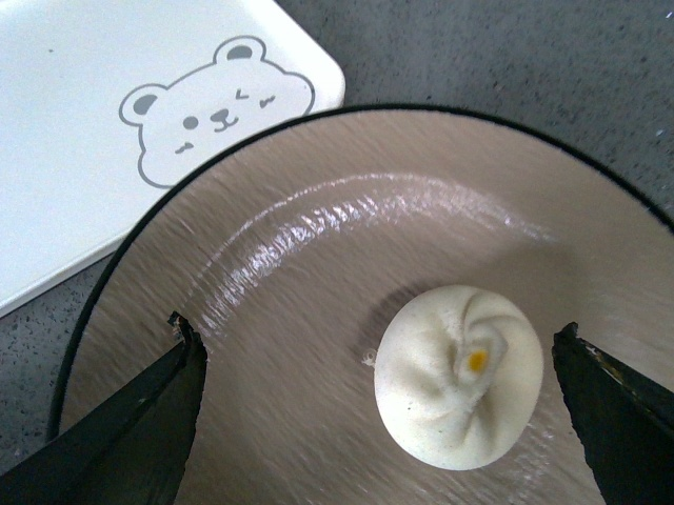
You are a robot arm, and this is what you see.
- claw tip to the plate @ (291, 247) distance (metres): 0.085
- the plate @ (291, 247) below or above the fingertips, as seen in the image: above
